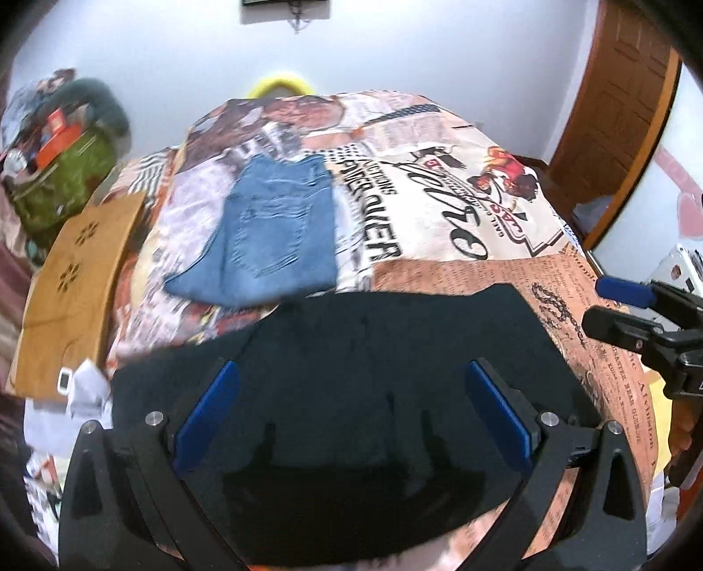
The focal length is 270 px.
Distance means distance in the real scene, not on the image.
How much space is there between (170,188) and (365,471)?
0.582 meters

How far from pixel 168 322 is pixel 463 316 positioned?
342mm

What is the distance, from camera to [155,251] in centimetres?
35.6

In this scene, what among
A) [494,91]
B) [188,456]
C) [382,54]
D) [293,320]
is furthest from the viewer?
[494,91]

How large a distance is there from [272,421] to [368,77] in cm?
151.7

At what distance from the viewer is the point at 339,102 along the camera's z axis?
0.587 m

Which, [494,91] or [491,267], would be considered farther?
[494,91]

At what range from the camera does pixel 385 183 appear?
1.338ft

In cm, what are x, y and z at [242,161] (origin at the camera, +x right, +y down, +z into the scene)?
(-22.4, -25.5, 49.0)

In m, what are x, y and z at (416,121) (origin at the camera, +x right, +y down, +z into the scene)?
(0.150, -0.381, 0.540)

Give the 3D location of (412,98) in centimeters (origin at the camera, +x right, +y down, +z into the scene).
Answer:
(15.6, -48.3, 57.1)

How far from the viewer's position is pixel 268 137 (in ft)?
1.685

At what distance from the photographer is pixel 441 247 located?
1.144 feet

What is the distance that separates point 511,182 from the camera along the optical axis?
0.446 metres

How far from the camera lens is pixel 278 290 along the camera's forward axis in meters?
0.323

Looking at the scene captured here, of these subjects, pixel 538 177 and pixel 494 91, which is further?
pixel 538 177

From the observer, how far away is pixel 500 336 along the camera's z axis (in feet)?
0.781

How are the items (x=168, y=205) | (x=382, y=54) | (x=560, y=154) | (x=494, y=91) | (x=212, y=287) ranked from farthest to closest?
(x=560, y=154) → (x=494, y=91) → (x=382, y=54) → (x=168, y=205) → (x=212, y=287)

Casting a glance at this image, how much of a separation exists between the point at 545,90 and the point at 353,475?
7.752ft

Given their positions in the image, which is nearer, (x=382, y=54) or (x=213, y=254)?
(x=213, y=254)

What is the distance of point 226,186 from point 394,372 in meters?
0.441

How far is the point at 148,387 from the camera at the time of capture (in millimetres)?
200

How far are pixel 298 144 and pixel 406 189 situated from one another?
0.944ft
